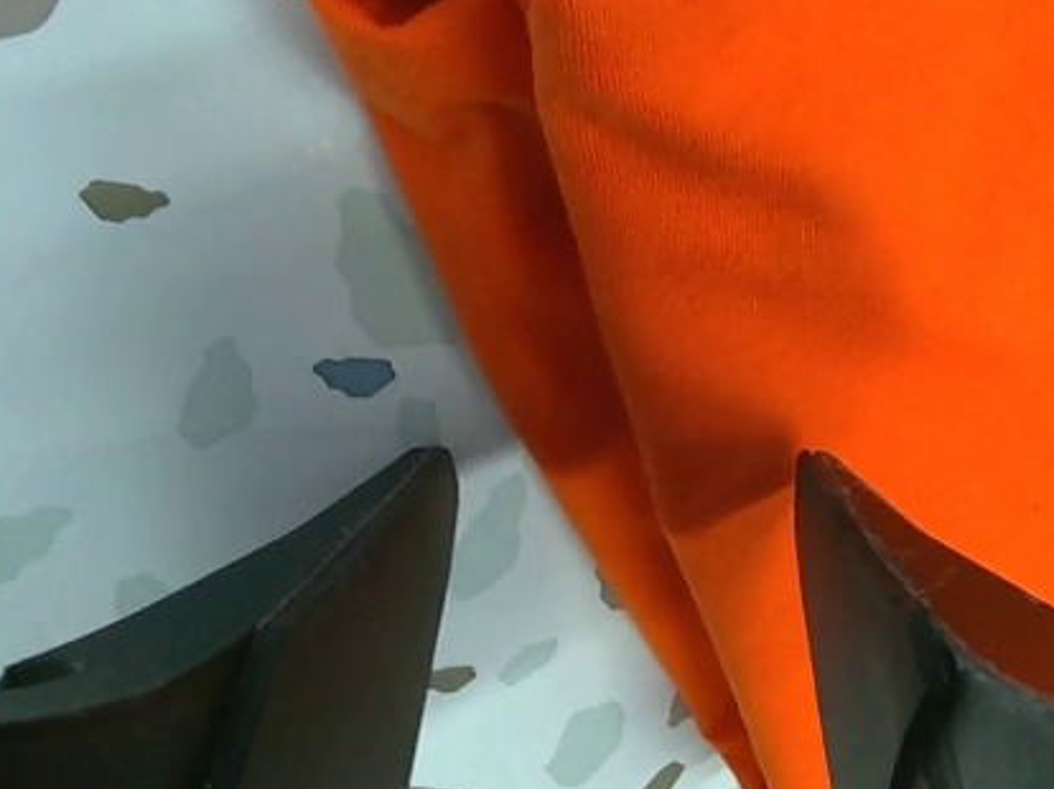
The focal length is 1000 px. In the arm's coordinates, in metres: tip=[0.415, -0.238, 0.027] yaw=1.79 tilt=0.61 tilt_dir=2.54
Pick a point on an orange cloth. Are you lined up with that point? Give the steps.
Orange cloth: at (933, 85)
Where the gripper would land if lowered vertically: (621, 467)
Gap right in the picture ≈ 0.038 m
Gap up in the picture ≈ 0.056 m
Picture right, in the arm's axes = (cos(yaw), sin(yaw)) = (cos(1.79), sin(1.79)) = (-0.217, 0.976)
Picture up, in the arm's axes = (-sin(yaw), cos(yaw)) = (-0.976, -0.217)
Move = gap right × picture right + gap up × picture up = 0.038 × (-0.217, 0.976) + 0.056 × (-0.976, -0.217) = (-0.063, 0.025) m
Target = tip + move = (0.415, -0.238) + (-0.063, 0.025) = (0.352, -0.213) m
Distance to move = √((-0.063)² + 0.025²) = 0.068 m
Lined up (within 0.02 m)? 0.068 ≥ 0.02, so no
